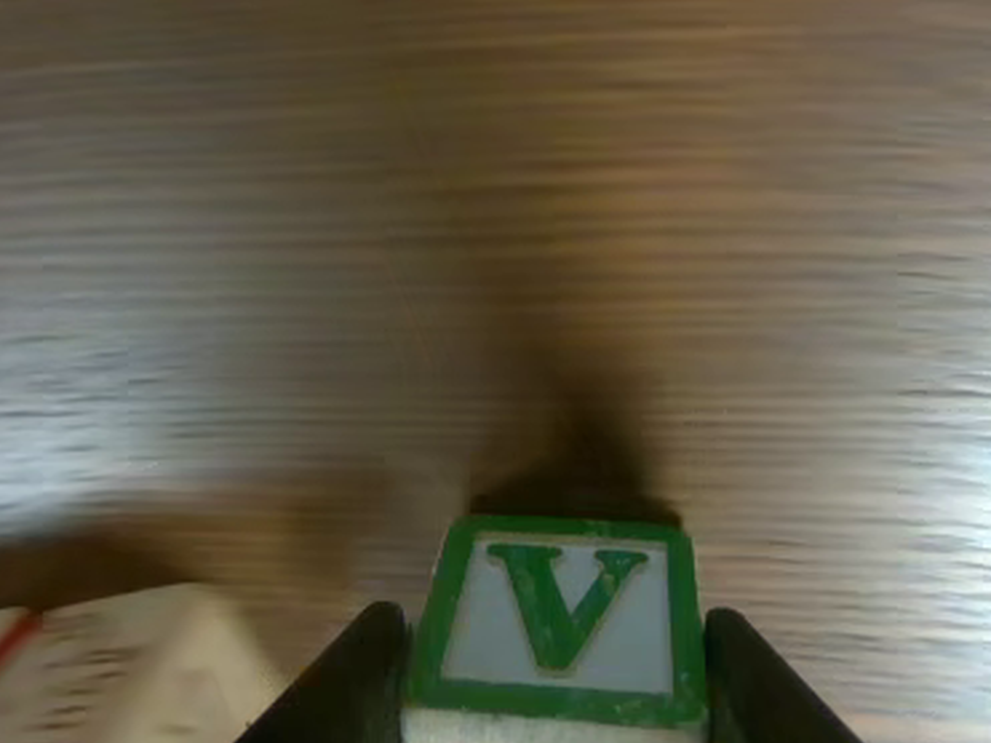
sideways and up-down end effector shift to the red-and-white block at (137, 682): 50 millimetres left, 12 millimetres down
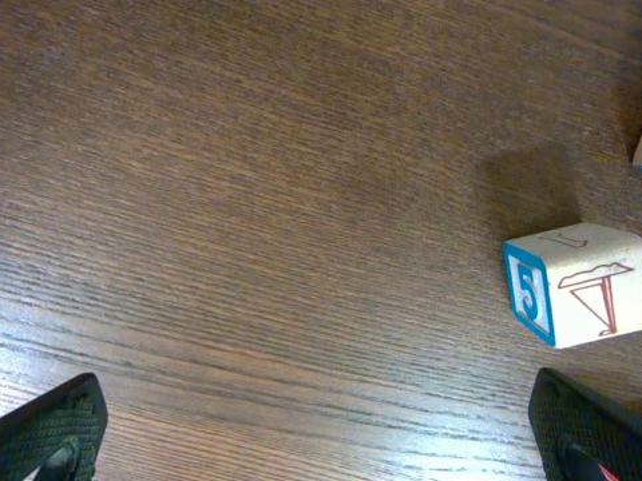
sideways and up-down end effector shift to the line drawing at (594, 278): 82 millimetres right, 6 millimetres up
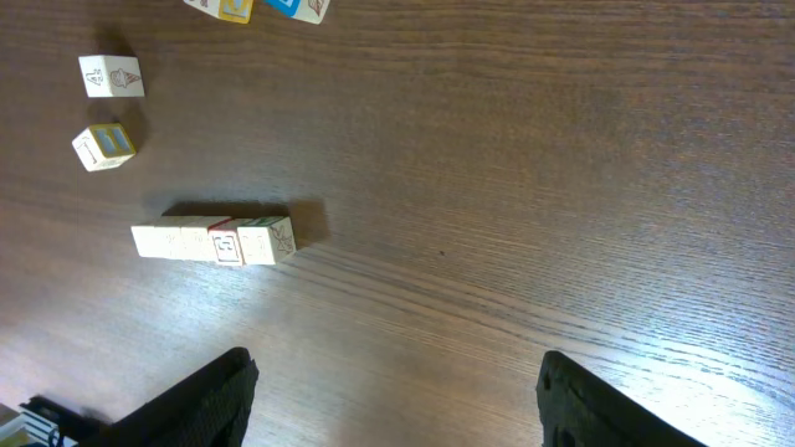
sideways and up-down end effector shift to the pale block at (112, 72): 221 millimetres left, 48 millimetres up
